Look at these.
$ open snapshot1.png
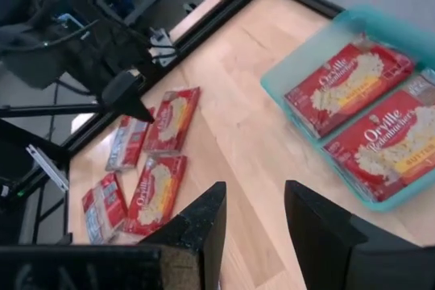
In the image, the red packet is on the left.
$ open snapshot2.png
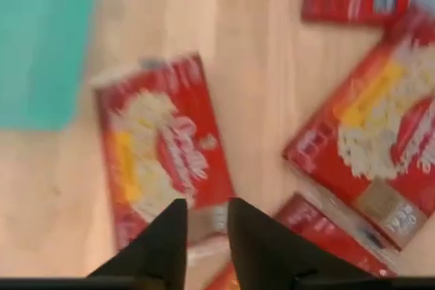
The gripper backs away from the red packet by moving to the left.
